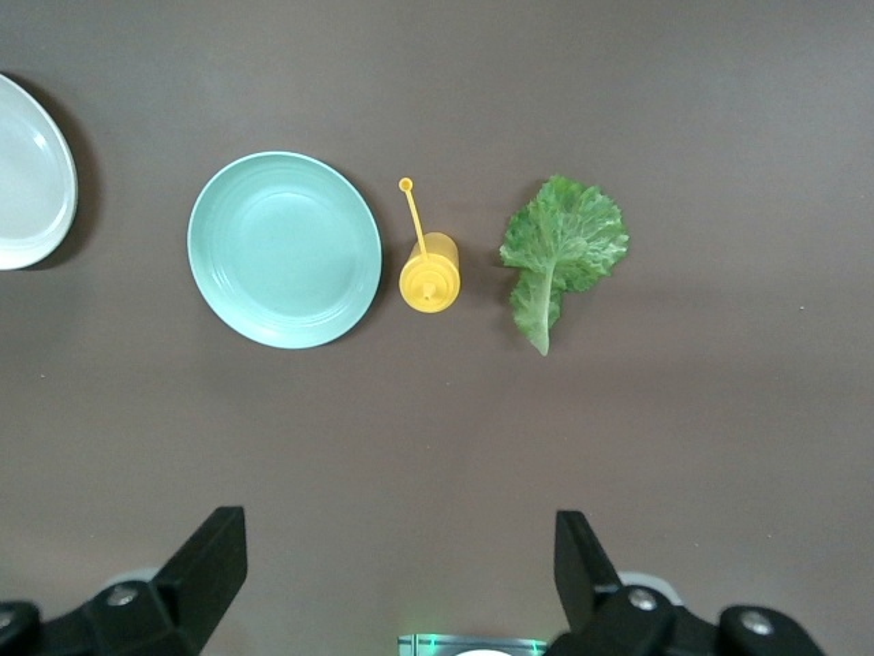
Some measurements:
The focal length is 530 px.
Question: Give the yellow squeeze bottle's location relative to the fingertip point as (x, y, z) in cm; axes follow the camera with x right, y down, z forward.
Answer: (0.3, -10.3, 24.1)

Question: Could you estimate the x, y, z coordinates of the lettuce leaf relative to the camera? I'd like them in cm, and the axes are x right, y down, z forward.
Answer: (12.4, -8.9, 52.2)

